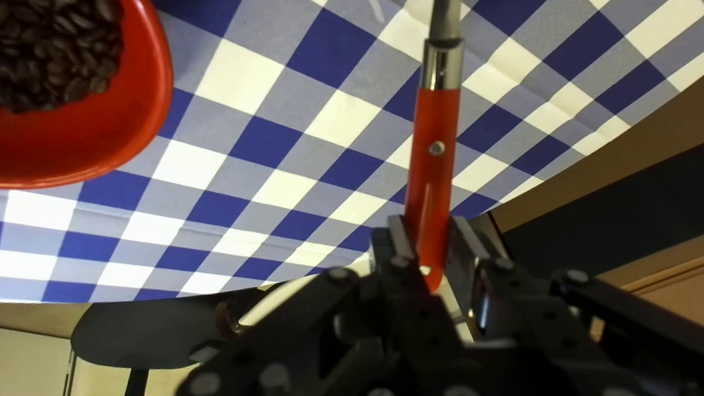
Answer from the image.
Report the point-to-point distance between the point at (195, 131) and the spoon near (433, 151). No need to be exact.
Roughly 19 centimeters.
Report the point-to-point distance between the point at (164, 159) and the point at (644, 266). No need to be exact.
Roughly 80 centimeters.
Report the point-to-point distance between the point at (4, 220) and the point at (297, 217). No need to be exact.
Roughly 23 centimeters.
